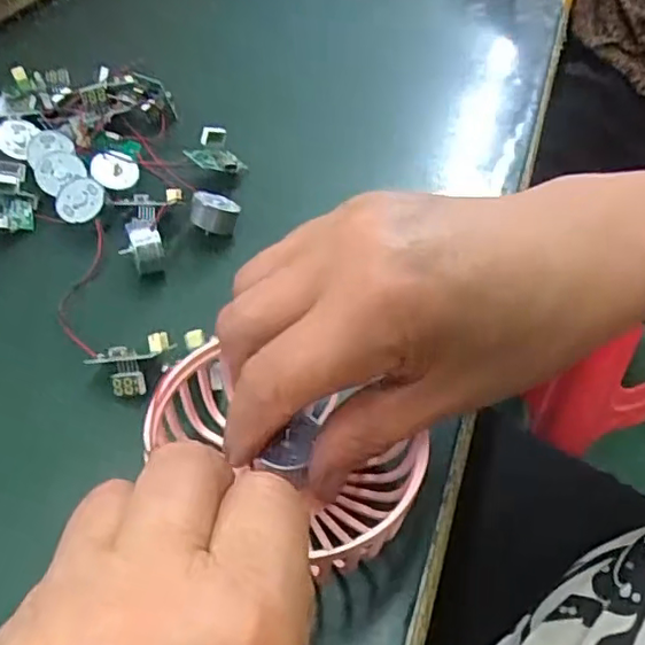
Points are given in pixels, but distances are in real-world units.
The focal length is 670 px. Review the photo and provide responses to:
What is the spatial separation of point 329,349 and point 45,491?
133 millimetres

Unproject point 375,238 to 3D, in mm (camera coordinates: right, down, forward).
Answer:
(15, -24, 188)

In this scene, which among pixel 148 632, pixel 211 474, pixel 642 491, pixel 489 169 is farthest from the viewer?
pixel 642 491

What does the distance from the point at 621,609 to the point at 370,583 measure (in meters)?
0.114

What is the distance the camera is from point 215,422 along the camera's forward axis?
0.251m

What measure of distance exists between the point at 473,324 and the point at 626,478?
0.388m

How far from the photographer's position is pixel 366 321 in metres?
0.179

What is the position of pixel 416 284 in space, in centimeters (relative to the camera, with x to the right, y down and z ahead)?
(2.5, -1.0, 18.0)

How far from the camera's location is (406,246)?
187 mm

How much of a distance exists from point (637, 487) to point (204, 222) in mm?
382

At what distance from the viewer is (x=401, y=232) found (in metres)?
0.195

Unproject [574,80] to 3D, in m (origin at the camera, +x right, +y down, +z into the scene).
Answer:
(0.276, -0.265, 0.733)

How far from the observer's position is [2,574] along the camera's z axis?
0.223 metres

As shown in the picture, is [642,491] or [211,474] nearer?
[211,474]

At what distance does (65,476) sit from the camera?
247 millimetres

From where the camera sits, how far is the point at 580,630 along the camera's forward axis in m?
0.284

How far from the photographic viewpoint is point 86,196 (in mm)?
319

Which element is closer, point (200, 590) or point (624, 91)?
point (200, 590)

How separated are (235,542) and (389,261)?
0.275 ft

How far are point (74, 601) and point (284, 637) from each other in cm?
4.0

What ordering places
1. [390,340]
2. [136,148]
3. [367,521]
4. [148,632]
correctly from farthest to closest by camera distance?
[136,148]
[367,521]
[390,340]
[148,632]

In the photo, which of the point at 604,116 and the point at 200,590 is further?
the point at 604,116

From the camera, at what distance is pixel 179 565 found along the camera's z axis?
131 millimetres
